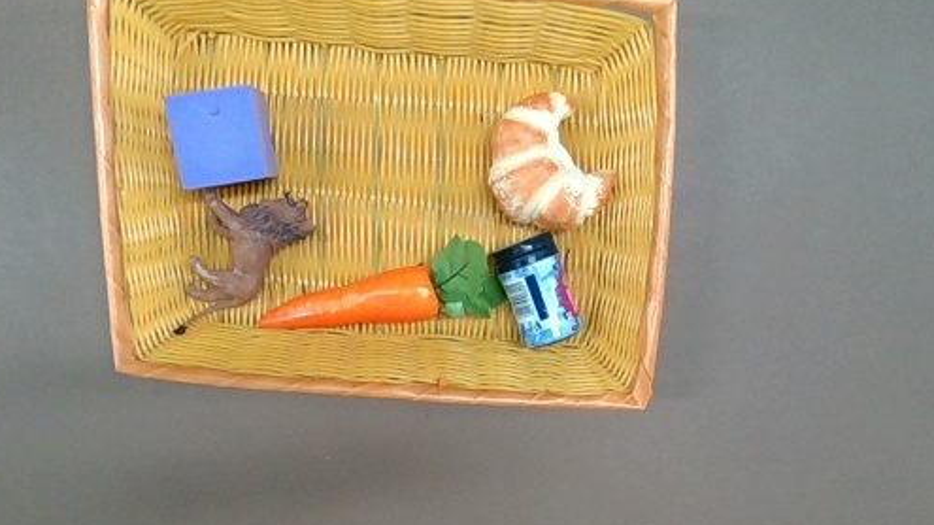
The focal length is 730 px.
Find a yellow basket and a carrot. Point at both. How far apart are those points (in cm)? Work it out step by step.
Yellow basket: at (389, 74), depth ≈ 54.9 cm
Carrot: at (393, 297), depth ≈ 55.0 cm
Difference in the image plane ≈ 16.8 cm
Depth difference = 55.0 - 54.9 = 0.1 cm
Total distance = √(difference in the image plane² + depth difference²) = √(16.8² + 0.1²) = 16.8 cm
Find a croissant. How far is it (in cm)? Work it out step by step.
Location: (540, 187)
Edge pixels: (507, 112), (578, 223)
Apparent size = √((578 - 507)² + (223 - 112)²) = 132 px
Real size ≈ 9.5 cm
Depth = focal length · real size / apparent size = 730 · 9.5 / 132 = 52.5 cm
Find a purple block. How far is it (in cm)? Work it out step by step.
Location: (221, 140)
Edge pixels: (171, 144), (268, 128)
Apparent size = √((268 - 171)² + (144 - 128)²) = 98 px
Real size ≈ 6.6 cm
Depth = focal length · real size / apparent size = 730 · 6.6 / 98 = 49.2 cm
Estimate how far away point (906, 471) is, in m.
0.61
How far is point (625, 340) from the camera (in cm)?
54.8
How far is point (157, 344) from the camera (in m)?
0.55
